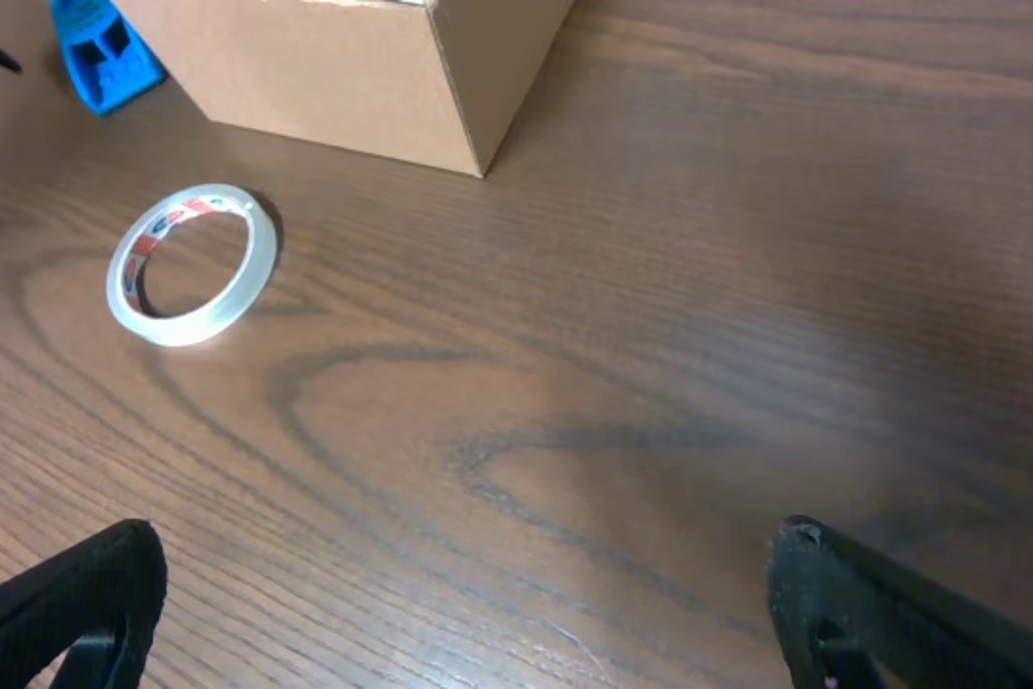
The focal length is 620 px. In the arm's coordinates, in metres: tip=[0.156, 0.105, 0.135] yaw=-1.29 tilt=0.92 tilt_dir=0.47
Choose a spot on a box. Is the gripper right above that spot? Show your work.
Box: pixel (387, 77)
Where the gripper would land: (560, 619)
Error right in the image ~ -0.056 m
Error up in the image ~ 0.218 m
Image right, in the arm's axes = (cos(yaw), sin(yaw)) = (cos(-1.29), sin(-1.29)) = (0.277, -0.961)
Image up, in the arm's axes = (-sin(yaw), cos(yaw)) = (0.961, 0.277)
Move = error right * image right + error up * image up = -0.056 * (0.277, -0.961) + 0.218 * (0.961, 0.277) = (0.194, 0.114) m
New position = tip + move = (0.156, 0.105) + (0.194, 0.114) = (0.350, 0.219) m
Length of the move = sqrt(0.194**2 + 0.114**2) = 0.225 m
Lined up (within 0.02 m)? 0.225 >= 0.02, so no
